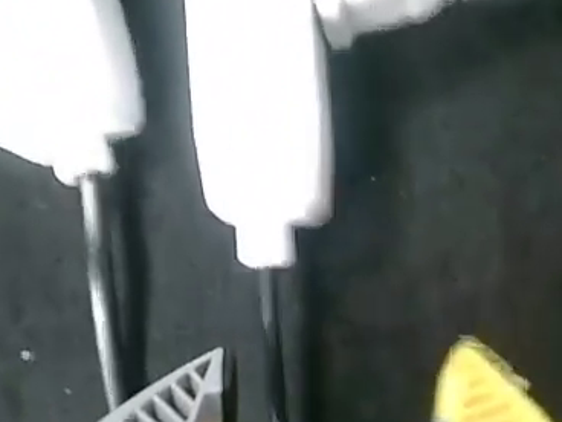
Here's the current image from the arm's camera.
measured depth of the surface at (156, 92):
15.0 cm.
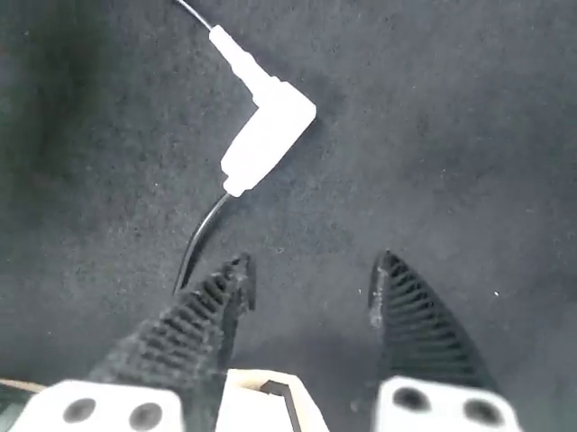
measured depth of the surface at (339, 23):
19.2 cm.
